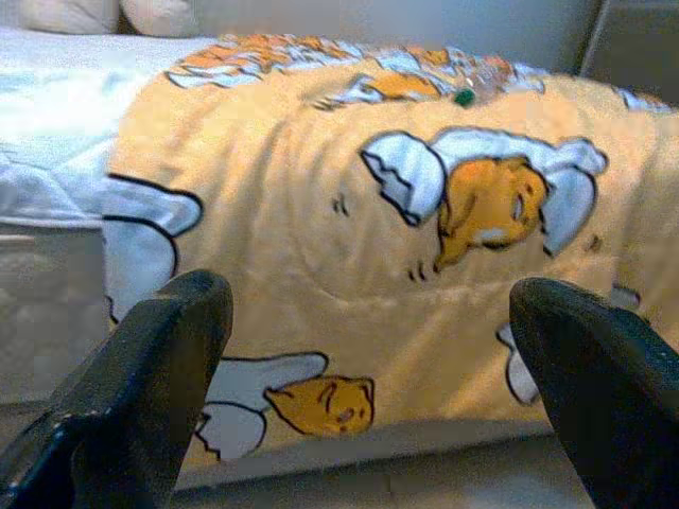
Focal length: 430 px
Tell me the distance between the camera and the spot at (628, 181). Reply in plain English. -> 0.555 metres from the camera.
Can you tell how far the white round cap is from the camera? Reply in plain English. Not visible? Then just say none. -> none
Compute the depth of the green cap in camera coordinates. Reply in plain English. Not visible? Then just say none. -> About 0.635 metres from the camera.
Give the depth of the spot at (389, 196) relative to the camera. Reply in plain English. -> Its depth is about 0.495 metres.
